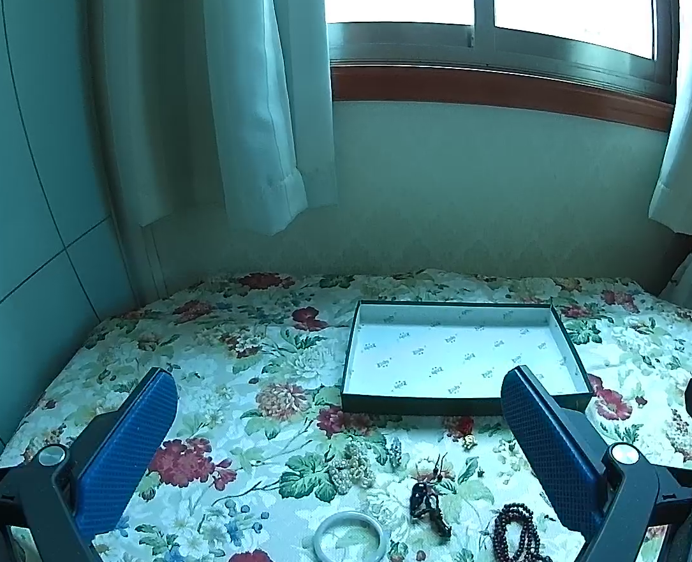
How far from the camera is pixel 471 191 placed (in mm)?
767

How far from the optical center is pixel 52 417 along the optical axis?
16.87 inches

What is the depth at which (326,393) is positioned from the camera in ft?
1.654

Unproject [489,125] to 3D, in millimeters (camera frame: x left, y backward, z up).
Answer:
(-286, -699, 304)

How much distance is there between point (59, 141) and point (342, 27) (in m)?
0.648

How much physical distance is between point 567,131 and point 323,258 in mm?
599

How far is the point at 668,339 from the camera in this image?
524 mm

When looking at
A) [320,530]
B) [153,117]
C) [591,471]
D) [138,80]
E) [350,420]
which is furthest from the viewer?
[153,117]

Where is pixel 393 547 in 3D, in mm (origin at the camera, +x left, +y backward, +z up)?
(-46, -313, -257)

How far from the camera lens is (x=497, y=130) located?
701 mm

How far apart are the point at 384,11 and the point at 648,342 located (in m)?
0.856

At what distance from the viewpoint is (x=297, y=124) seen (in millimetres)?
618

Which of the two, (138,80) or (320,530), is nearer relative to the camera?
(320,530)

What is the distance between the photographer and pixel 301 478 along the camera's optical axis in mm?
389

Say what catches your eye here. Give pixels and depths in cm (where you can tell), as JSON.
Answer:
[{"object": "empty dark-rimmed tray", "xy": [458, 409], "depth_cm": 44.9}, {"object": "floral bedspread", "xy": [226, 393], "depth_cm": 50.4}, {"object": "dark red bead string", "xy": [517, 538]}, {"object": "dark pendant", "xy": [428, 500], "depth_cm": 35.4}, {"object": "pale jade bangle", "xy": [350, 533]}]

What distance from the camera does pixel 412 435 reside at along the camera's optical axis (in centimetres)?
43.7

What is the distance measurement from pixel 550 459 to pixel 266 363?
0.509m

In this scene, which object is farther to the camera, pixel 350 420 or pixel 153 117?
pixel 153 117
